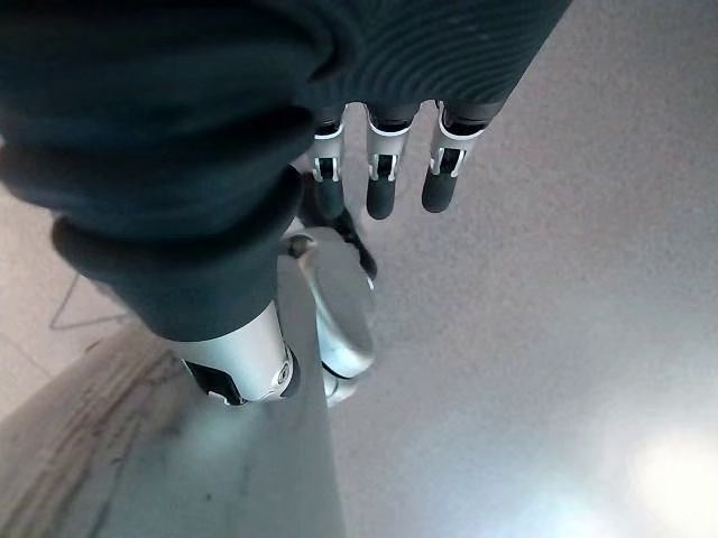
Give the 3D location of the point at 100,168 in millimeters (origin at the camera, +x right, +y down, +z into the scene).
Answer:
(-37, -18, 54)

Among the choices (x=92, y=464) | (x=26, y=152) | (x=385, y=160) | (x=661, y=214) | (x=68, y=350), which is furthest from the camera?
(x=68, y=350)

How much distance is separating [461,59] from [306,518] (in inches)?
6.07

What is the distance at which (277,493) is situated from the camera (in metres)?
0.131

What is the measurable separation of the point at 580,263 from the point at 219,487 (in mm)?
611

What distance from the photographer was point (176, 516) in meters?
0.105

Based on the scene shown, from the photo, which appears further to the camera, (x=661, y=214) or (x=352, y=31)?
(x=661, y=214)

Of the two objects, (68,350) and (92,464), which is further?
(68,350)

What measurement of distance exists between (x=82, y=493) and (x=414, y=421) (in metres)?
0.568

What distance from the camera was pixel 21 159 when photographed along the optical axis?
0.180 ft

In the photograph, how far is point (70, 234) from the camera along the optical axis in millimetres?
66

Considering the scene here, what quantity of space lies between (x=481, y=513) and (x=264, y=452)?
2.070 ft

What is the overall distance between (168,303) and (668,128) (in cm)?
72.7

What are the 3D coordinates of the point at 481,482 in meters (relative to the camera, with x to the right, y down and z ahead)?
(0.235, 0.332, 0.600)

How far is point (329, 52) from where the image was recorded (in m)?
0.062

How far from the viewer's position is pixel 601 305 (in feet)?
1.808

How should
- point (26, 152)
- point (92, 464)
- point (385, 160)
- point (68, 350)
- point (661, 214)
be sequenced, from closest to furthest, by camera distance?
1. point (26, 152)
2. point (92, 464)
3. point (385, 160)
4. point (661, 214)
5. point (68, 350)

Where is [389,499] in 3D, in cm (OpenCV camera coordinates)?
(8.2, 37.1, 61.6)

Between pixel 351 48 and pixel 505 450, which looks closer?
pixel 351 48

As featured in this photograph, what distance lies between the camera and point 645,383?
0.556 meters

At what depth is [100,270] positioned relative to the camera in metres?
0.068

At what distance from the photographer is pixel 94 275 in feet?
0.229

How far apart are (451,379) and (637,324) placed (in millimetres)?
293
